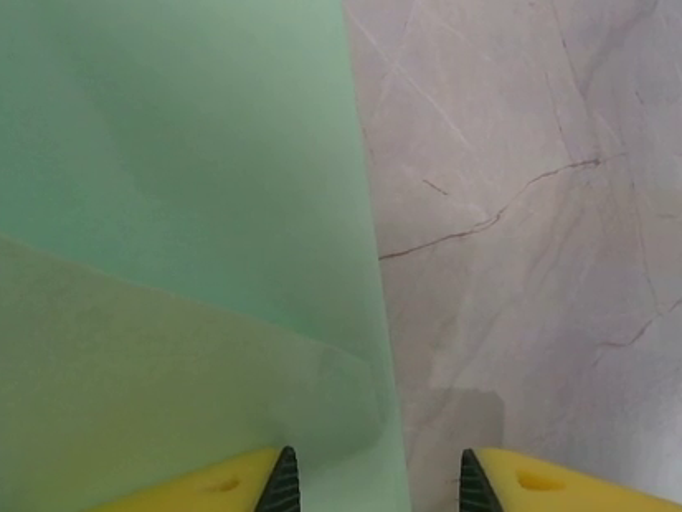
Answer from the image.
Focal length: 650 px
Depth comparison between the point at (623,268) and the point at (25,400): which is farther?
The point at (623,268).
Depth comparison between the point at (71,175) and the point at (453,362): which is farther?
The point at (453,362).
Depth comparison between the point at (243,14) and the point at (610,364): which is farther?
The point at (610,364).
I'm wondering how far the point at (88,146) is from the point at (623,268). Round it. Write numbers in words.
Thirteen centimetres.
